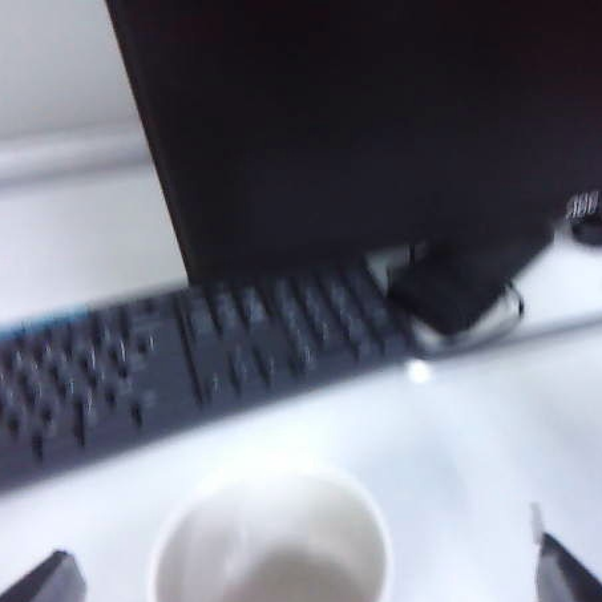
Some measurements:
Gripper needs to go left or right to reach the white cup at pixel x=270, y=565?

Left, no doubt.

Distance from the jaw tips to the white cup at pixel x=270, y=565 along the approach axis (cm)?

Looks like 12.6 centimeters.

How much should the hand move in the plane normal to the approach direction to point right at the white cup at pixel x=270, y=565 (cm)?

Shift 3.5 centimeters left and 15.7 centimeters down.

